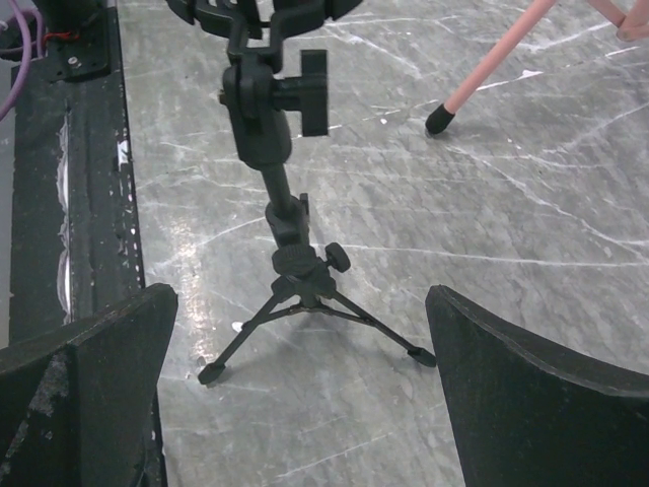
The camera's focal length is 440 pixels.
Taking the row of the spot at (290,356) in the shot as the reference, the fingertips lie above it.
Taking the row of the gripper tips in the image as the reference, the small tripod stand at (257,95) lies above it.
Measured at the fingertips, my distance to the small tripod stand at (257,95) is 6.8 cm.
